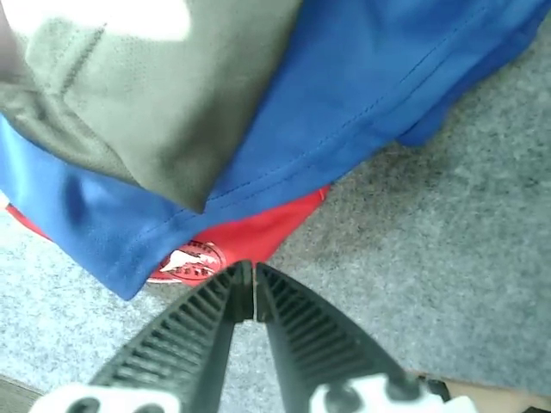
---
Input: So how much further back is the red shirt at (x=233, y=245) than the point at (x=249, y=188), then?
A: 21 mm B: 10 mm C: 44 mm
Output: C
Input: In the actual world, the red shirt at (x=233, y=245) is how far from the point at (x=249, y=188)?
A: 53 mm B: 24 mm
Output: A
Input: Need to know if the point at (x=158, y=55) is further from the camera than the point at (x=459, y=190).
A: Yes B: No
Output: B
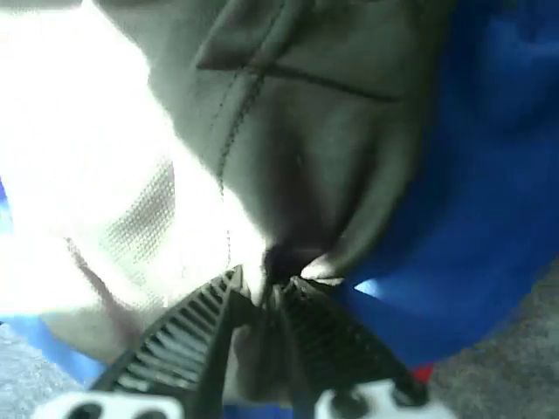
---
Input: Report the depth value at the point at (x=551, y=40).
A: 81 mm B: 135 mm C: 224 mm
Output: B
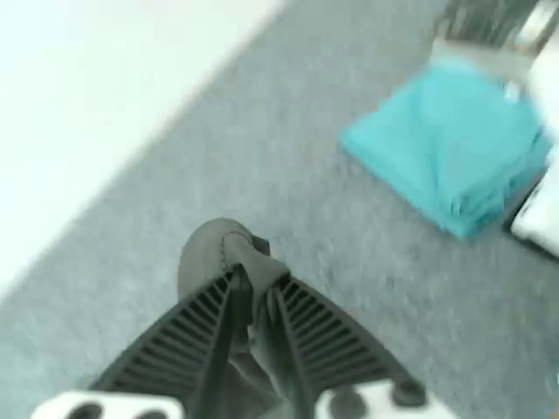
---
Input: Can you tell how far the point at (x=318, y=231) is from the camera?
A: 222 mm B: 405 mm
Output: B
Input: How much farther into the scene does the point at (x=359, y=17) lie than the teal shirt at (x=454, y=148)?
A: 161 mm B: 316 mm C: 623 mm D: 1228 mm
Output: A
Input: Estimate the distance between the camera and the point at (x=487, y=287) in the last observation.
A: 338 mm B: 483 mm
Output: A
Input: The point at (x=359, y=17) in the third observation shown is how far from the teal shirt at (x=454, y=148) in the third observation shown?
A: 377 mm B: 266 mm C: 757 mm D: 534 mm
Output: B
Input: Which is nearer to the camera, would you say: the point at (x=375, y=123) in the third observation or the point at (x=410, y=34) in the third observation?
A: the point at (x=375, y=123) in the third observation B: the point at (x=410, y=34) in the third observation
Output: A
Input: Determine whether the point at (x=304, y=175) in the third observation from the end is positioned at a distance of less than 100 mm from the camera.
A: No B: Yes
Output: A
